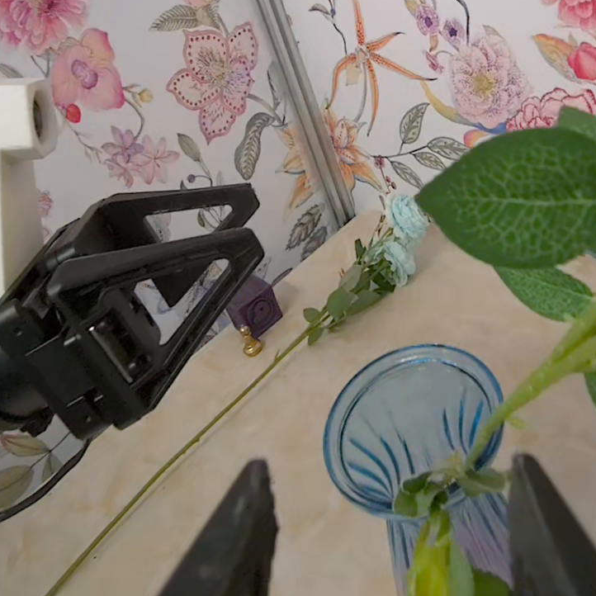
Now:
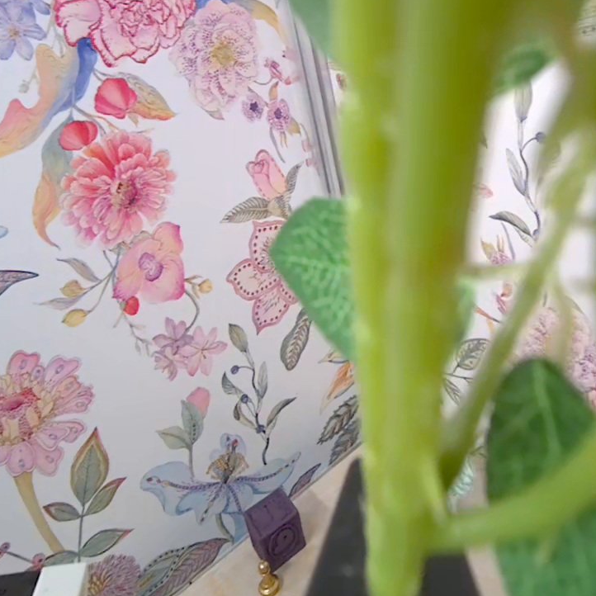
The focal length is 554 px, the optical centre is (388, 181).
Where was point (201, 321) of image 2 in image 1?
[148, 130]
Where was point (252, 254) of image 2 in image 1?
[188, 64]
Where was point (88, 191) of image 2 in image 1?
out of view
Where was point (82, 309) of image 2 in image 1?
hidden
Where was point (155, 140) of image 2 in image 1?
out of view
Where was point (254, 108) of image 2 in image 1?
out of view
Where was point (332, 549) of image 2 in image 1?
on the gripper
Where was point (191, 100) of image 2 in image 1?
out of view
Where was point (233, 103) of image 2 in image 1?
out of view
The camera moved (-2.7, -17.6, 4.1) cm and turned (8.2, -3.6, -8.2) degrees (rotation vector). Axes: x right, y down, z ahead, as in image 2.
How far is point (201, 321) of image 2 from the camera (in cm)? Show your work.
In image 1: (148, 130)
Lens distortion: small, but non-square pixels can throw off triangulation
Depth ~ 76.0 cm
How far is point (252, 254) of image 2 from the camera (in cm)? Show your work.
In image 1: (188, 64)
Lens distortion: small, but non-square pixels can throw off triangulation
Depth ~ 80.1 cm
